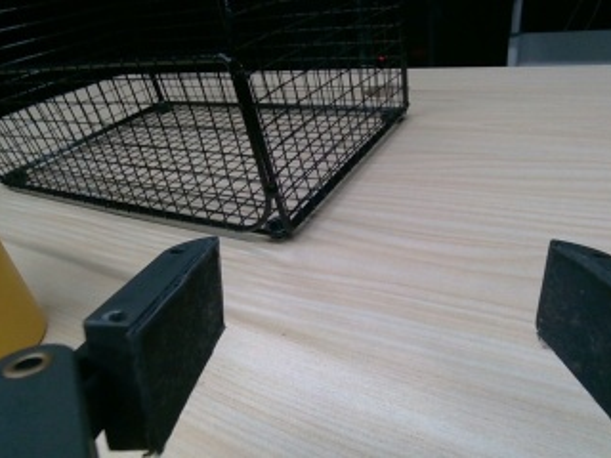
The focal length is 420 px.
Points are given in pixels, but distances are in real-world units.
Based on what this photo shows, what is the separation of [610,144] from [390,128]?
0.162 meters

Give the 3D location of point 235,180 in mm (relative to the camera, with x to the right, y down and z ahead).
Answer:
(-50, -36, 310)

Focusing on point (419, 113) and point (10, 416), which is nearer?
point (10, 416)

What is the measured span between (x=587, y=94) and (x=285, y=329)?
338 mm

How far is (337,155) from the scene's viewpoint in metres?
0.324

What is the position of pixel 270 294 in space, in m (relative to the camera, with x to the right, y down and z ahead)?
(-0.017, 0.033, 0.209)

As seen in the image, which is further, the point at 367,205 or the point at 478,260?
the point at 367,205

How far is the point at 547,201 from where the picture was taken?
22.8cm

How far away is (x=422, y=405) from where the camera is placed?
0.476 ft

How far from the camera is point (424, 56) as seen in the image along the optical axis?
5.487 ft

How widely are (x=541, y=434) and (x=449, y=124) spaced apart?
263 millimetres

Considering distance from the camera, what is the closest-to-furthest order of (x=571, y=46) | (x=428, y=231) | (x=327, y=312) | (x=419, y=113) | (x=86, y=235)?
(x=327, y=312) → (x=428, y=231) → (x=86, y=235) → (x=419, y=113) → (x=571, y=46)

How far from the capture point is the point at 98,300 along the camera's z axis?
0.233m

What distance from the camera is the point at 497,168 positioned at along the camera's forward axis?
0.876 feet

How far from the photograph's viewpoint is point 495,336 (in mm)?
162

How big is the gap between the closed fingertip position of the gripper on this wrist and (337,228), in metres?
0.135

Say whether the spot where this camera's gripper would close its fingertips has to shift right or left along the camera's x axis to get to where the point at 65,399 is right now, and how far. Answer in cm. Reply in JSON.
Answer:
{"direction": "left", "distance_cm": 4.7}

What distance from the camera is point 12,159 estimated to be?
47.4 centimetres

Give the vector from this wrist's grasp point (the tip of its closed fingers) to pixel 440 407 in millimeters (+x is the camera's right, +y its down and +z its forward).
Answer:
(30, 57, 32)

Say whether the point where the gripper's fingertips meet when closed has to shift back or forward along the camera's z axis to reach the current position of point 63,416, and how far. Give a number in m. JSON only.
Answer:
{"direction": "back", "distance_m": 0.061}

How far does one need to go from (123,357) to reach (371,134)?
296 millimetres

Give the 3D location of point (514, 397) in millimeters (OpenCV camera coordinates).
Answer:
(74, 60, 140)

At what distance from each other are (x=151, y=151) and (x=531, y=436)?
37.4cm

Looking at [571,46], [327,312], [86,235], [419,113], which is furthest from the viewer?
[571,46]

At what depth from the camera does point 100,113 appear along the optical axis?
1.862ft

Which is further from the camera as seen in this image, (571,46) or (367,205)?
(571,46)

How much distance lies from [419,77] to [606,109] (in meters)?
0.202
